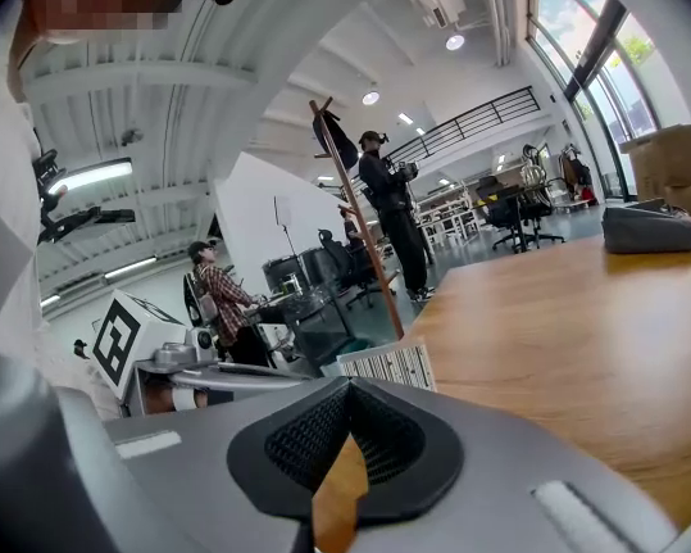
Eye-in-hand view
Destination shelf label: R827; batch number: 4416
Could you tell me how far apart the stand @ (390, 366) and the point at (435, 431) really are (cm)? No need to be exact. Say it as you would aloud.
Thirteen centimetres.
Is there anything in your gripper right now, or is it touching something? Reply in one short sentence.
My gripper doesn't appear to be holding anything.
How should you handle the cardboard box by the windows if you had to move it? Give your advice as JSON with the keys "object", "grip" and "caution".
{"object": "cardboard box", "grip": "hold it firmly by opposite sides without crushing it", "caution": "lift slowly, as its contents and weight are unknown"}
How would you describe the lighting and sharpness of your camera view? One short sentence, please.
The scene is brightly lit by windows and ceiling lights, but the wide-angle view is distorted and a bit soft in the background.
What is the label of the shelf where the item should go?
Shelf R827
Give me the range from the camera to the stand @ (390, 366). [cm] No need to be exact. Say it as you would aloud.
Seventeen centimetres.
